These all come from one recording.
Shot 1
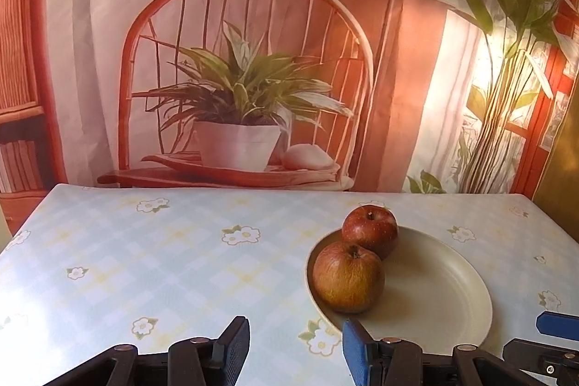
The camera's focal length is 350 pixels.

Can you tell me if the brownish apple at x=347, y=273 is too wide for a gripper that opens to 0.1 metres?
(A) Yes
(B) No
(B)
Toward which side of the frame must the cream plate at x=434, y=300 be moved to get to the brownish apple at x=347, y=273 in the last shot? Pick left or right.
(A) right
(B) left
(B)
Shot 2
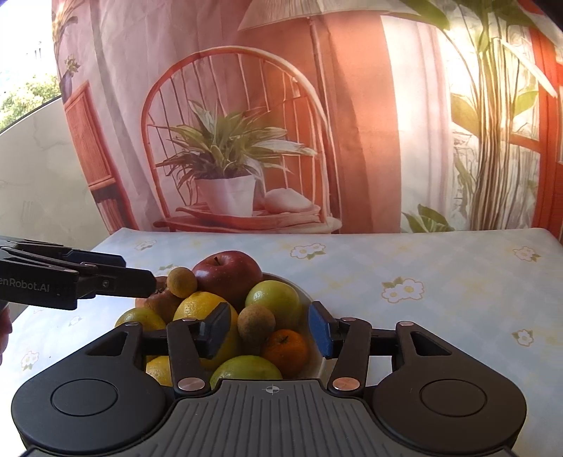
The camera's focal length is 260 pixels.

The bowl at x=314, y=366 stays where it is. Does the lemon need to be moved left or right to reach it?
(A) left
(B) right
(B)
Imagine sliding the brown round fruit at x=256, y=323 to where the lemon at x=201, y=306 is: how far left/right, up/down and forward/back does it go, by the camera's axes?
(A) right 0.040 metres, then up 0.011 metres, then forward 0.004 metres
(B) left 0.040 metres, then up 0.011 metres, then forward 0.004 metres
(B)
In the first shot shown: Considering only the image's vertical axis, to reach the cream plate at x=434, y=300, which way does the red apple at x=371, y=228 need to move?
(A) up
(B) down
(B)
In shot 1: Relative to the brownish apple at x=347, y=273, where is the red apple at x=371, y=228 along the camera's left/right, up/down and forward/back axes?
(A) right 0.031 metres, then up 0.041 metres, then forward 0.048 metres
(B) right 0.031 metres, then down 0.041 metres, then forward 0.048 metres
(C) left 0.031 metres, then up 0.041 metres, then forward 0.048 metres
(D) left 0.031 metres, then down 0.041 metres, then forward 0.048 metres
(A)
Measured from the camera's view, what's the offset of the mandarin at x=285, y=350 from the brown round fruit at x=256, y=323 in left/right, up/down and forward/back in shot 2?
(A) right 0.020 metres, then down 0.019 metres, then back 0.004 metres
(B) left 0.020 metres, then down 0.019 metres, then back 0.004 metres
(A)
